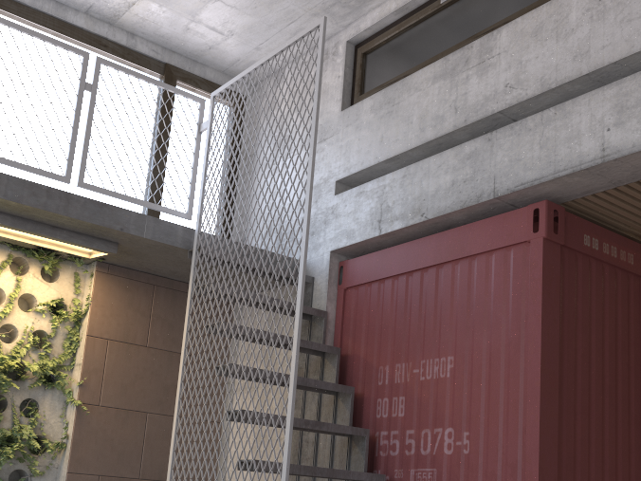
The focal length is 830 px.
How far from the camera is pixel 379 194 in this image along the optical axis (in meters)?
5.90

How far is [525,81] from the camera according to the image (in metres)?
5.03

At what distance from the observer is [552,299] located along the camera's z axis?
467 centimetres

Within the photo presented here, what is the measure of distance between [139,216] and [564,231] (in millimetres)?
2798

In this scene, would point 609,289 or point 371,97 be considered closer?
point 609,289

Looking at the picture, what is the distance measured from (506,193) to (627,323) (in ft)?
3.80

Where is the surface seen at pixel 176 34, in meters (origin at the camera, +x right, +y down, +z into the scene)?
(-1.19, -1.69, 7.14)

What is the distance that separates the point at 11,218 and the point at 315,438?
250 cm

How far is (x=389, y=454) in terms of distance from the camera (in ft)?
17.4

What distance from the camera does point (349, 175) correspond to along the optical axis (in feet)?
20.6

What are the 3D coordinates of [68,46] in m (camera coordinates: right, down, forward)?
(-1.66, -1.26, 5.68)

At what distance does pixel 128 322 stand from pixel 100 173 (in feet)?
4.08

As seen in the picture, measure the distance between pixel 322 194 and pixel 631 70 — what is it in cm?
259

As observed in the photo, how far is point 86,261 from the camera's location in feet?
21.0

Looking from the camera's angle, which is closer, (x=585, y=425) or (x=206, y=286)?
(x=585, y=425)

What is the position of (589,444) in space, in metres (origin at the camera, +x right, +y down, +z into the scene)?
(1.55, 1.17, 4.67)

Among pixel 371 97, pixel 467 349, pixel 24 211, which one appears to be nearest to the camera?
pixel 467 349

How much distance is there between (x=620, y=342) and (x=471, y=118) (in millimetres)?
1675

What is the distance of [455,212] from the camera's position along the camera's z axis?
5265 mm

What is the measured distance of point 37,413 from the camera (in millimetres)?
5984

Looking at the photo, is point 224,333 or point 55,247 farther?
point 55,247

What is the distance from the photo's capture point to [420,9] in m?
6.22

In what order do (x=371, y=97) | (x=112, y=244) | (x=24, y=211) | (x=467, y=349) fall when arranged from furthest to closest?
(x=371, y=97) > (x=112, y=244) > (x=24, y=211) > (x=467, y=349)
